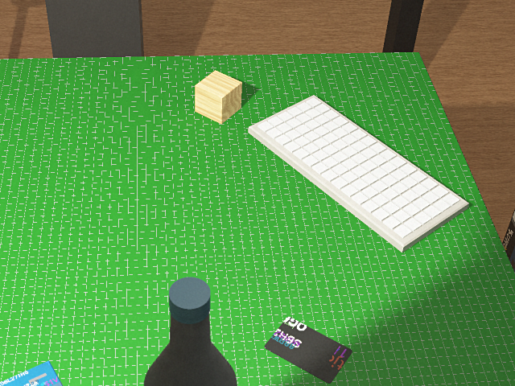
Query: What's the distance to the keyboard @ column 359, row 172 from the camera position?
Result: The keyboard @ column 359, row 172 sits about 113.7 cm away.
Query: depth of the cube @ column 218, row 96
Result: It's about 119.6 cm away.
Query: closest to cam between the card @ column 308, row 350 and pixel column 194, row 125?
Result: Should be the card @ column 308, row 350.
